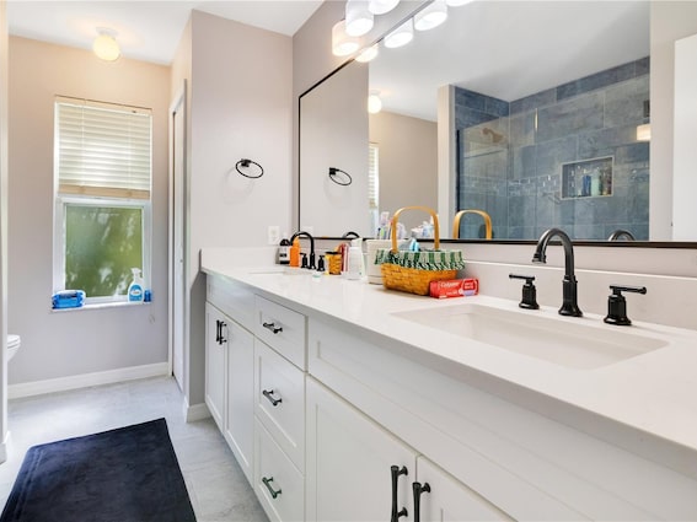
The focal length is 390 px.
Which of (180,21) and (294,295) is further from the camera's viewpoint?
(180,21)

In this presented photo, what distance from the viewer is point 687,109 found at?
0.87 m

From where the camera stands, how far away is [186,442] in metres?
2.05

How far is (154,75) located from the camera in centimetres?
296

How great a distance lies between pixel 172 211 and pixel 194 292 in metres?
0.95

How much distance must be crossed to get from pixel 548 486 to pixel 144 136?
10.8 ft

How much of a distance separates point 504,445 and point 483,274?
79cm

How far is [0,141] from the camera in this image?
1.82 metres

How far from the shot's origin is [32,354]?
262 cm

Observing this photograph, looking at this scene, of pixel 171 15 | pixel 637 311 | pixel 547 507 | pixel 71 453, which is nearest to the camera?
pixel 547 507

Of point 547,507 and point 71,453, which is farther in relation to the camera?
point 71,453

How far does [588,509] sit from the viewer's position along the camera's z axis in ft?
1.51

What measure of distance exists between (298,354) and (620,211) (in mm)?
912

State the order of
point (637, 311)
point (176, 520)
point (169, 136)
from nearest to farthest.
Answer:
point (637, 311), point (176, 520), point (169, 136)

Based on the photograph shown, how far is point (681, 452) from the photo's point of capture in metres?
0.37

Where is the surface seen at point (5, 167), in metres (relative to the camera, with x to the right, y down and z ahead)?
(-1.67, -0.45, 1.89)

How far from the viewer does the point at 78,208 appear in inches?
111

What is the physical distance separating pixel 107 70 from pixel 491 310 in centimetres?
314

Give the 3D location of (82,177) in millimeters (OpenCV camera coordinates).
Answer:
(-1899, -598, 2779)

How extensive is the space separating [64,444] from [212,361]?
82cm

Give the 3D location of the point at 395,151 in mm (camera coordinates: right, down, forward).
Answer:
(205, -483, 1740)

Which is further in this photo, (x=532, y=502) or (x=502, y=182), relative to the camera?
(x=502, y=182)

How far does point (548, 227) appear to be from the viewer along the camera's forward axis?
3.70 feet
